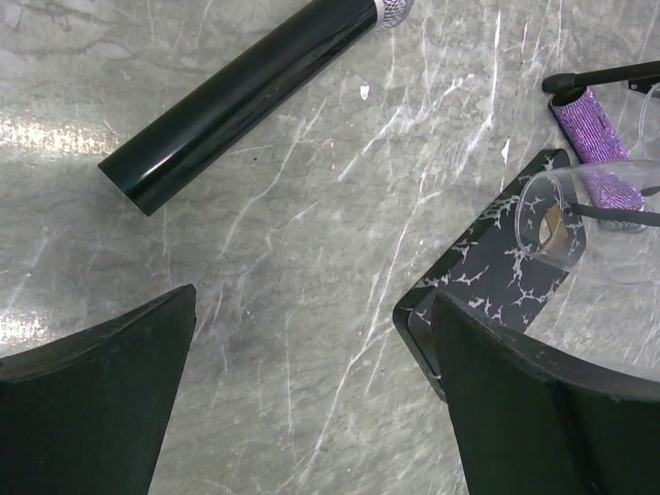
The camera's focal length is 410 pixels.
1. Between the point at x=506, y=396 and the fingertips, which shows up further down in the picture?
The point at x=506, y=396.
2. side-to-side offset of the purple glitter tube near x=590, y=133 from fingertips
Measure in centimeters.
27.7 cm to the right.
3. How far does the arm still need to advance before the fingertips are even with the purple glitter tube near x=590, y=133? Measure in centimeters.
28.4 cm.
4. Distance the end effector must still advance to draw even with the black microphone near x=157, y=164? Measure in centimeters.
8.2 cm.
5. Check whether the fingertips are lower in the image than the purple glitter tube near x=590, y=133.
Yes.
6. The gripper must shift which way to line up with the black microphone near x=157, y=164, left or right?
Left.
